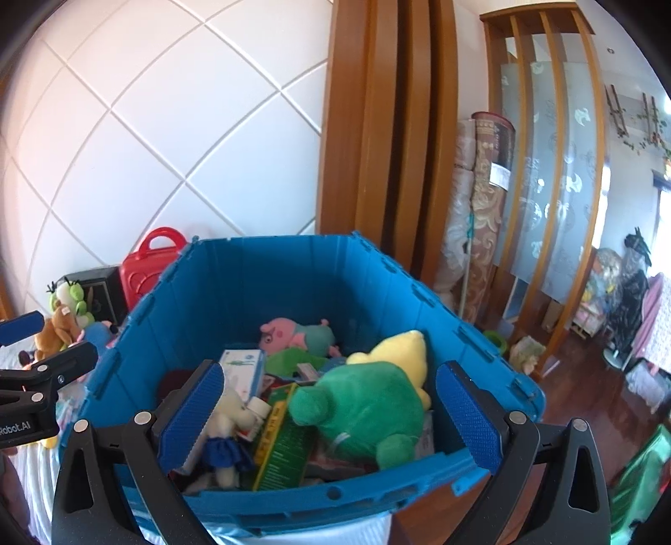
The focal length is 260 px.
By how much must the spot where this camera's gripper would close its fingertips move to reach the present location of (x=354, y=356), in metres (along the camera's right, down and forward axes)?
(0.030, 0.052, 0.192)

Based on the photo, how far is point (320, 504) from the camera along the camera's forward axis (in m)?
0.107

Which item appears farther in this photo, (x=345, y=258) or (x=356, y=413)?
(x=345, y=258)

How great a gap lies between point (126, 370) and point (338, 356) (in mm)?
484

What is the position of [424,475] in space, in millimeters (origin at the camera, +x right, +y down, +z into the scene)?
(59, 118, 123)

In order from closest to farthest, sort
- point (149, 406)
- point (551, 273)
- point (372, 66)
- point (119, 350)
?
1. point (119, 350)
2. point (149, 406)
3. point (372, 66)
4. point (551, 273)

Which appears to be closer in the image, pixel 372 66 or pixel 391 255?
pixel 372 66

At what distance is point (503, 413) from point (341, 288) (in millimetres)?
594

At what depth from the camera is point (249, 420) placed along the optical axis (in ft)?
0.741

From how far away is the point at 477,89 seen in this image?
82.7 centimetres

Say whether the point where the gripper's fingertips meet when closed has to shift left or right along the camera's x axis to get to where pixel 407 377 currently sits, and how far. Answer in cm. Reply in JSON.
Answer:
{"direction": "right", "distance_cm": 8.1}

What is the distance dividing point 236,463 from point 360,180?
763 mm

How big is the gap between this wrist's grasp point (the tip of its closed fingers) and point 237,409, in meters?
0.157

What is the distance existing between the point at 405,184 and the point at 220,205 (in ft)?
1.952

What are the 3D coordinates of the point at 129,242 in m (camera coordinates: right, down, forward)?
(-0.671, -0.147, 0.667)

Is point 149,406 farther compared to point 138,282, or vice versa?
point 138,282

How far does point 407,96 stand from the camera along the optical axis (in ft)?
2.111

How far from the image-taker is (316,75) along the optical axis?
2.116 feet

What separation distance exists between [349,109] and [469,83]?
0.760 m

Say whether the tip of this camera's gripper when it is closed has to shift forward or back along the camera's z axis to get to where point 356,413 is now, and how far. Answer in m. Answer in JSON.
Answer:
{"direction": "forward", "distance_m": 0.081}

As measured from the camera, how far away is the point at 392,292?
42.4cm

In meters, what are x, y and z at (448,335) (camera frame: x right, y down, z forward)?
(0.143, 0.059, 0.285)

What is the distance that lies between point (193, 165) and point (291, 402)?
75.5 centimetres

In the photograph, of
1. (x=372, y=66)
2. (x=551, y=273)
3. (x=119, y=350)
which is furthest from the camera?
(x=551, y=273)

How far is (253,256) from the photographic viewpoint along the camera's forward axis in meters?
0.589

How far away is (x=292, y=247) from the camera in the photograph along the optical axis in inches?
23.81

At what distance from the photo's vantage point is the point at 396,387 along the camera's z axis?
9.10 inches
